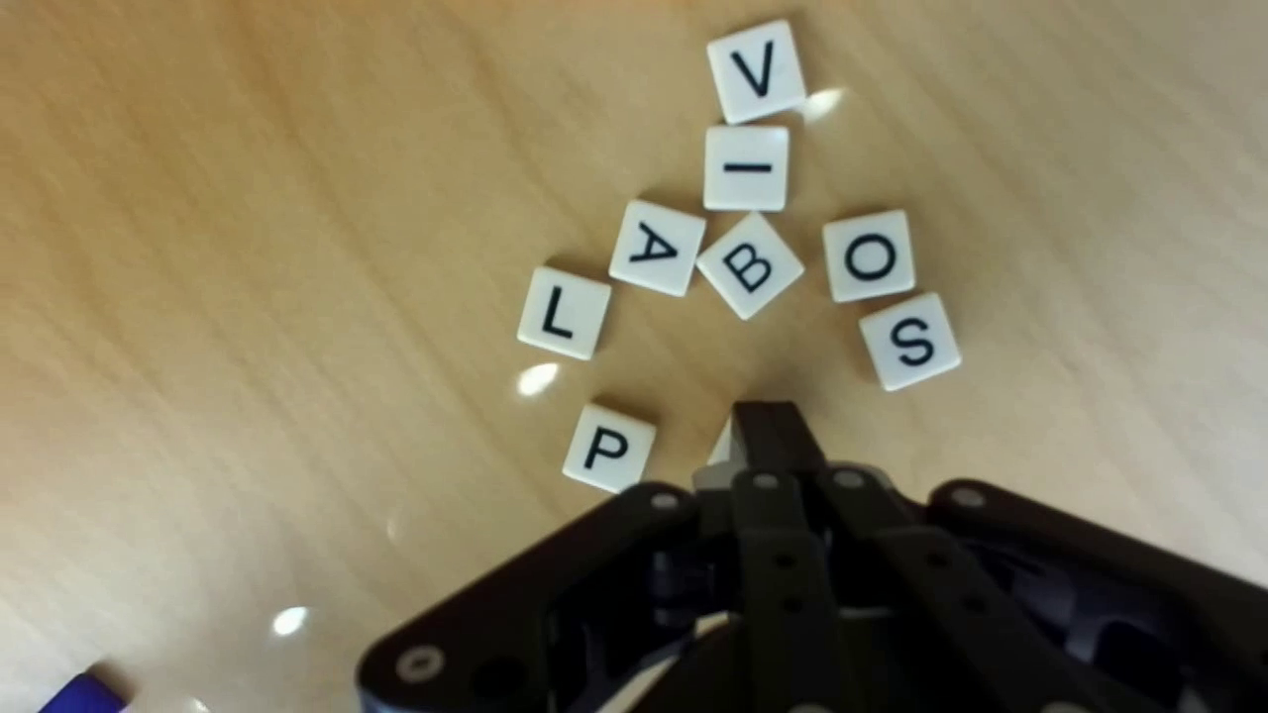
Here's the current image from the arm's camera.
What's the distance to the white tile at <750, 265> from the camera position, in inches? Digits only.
6.6

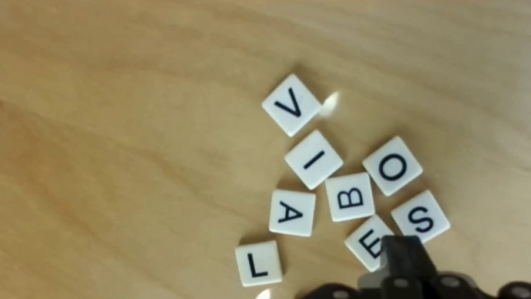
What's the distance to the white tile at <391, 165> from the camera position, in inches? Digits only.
7.0

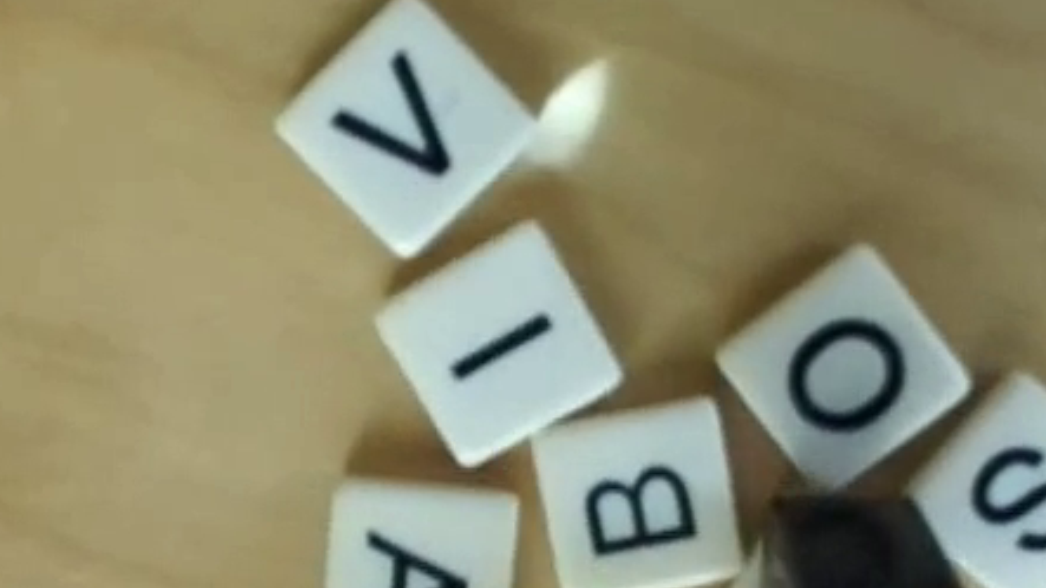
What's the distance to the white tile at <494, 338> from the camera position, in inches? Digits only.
6.7

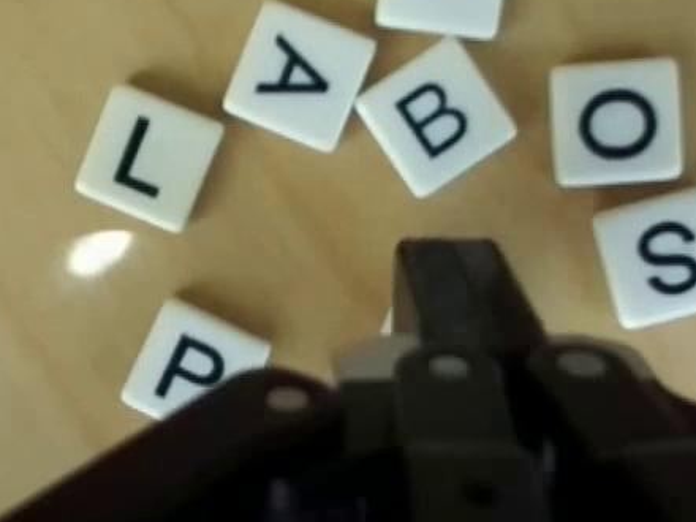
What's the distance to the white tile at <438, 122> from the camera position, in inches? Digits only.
7.0

